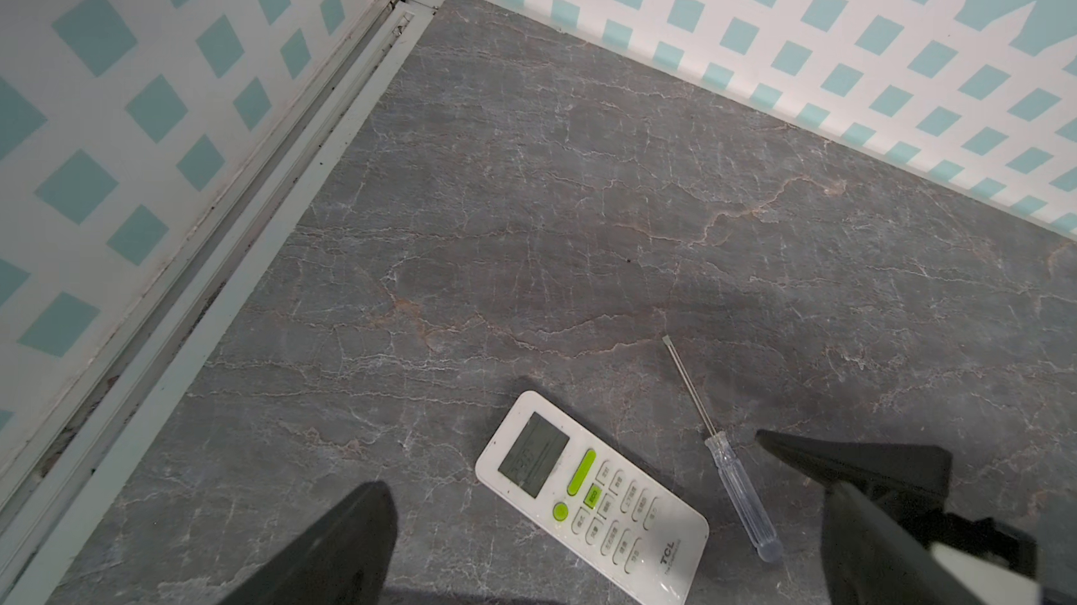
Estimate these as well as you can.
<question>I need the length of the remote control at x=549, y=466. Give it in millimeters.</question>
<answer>It measures roughly 138 millimeters.</answer>
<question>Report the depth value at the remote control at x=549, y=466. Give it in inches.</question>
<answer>10 inches, roughly.</answer>
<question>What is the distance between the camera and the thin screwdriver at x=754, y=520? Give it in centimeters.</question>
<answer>28 centimeters or so.</answer>
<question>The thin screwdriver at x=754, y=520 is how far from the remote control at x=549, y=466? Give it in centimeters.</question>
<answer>Roughly 14 centimeters.</answer>
